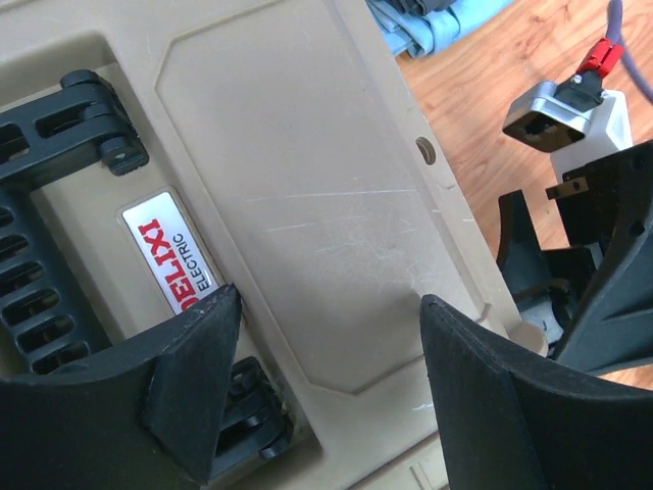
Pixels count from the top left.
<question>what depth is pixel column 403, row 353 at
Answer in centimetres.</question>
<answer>The camera is 14.9 centimetres from pixel column 403, row 353.</answer>
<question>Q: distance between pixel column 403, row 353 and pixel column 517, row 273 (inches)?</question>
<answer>My estimate is 7.1 inches.</answer>
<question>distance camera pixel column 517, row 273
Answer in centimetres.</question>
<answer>I'd say 29.0 centimetres.</answer>
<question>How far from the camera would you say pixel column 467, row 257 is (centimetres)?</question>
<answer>Approximately 15.9 centimetres.</answer>
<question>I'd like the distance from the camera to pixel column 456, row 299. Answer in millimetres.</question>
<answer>155 millimetres from the camera.</answer>
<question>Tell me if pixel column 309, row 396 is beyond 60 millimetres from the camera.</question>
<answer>yes</answer>
